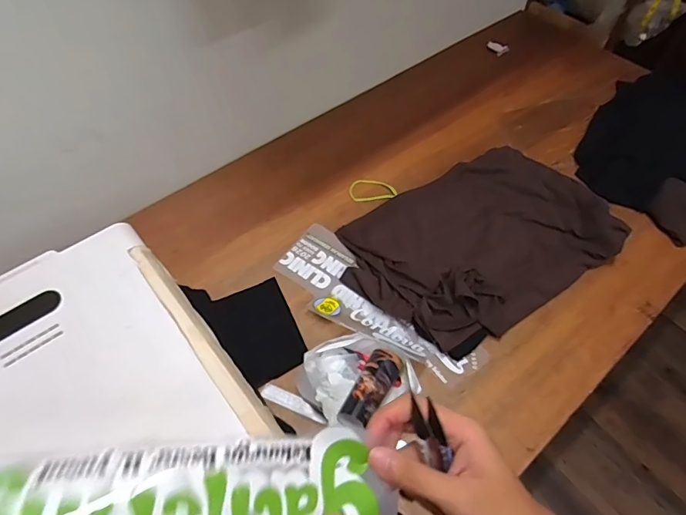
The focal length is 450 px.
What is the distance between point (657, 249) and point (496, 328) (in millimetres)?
441

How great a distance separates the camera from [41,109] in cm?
101.4

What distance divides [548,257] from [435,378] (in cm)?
37.5

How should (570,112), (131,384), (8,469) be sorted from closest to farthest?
(8,469) < (131,384) < (570,112)

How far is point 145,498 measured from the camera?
0.769ft

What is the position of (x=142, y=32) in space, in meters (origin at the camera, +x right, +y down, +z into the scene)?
(-0.457, -0.513, 1.018)

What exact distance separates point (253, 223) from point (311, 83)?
0.423m

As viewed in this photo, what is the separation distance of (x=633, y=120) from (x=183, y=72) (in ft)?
3.684

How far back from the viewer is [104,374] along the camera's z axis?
0.617 metres

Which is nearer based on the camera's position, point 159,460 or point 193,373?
point 159,460

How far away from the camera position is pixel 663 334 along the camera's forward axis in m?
1.715

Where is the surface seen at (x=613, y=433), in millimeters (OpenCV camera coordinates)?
(933, 607, 1535)

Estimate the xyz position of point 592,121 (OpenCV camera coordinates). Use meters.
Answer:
(0.671, -0.366, 1.200)

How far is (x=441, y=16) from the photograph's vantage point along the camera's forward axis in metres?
1.492

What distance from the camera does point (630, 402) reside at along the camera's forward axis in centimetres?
159.4

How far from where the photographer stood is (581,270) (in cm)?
92.7

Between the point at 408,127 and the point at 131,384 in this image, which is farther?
the point at 408,127

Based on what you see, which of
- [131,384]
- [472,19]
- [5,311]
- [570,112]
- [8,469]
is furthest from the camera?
[472,19]

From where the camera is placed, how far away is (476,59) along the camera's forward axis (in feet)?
4.396

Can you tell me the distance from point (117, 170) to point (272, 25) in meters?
0.525

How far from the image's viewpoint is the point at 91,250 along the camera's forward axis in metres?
0.739

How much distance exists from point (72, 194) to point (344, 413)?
86.9cm

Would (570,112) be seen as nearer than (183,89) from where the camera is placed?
No
